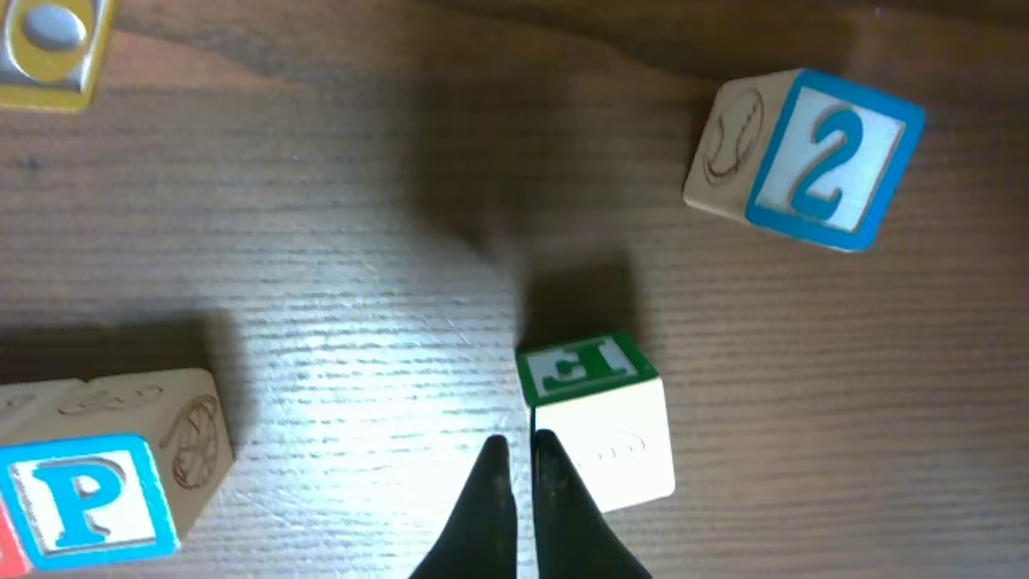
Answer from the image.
The breadth of the cube at (x=809, y=142) is about 1.6 inches.
The picture puts the cube at (x=809, y=142) at a depth of 3.9 inches.
